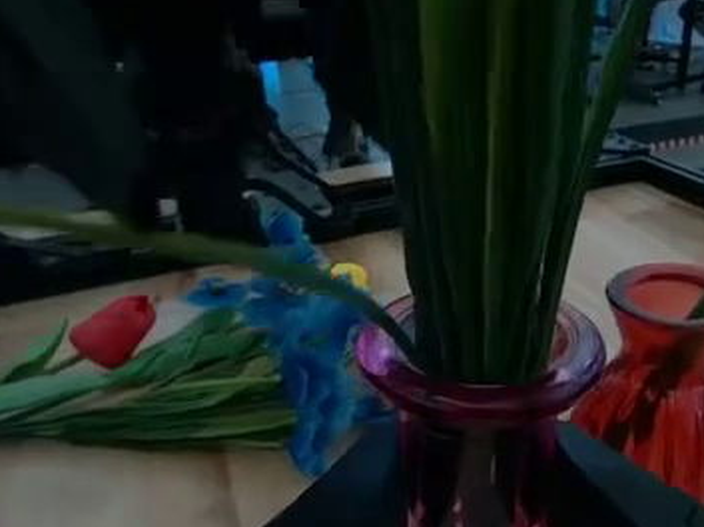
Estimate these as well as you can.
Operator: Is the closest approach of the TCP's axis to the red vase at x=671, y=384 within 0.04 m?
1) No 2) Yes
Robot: 1)
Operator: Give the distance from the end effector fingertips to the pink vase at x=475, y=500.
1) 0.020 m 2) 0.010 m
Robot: 1)
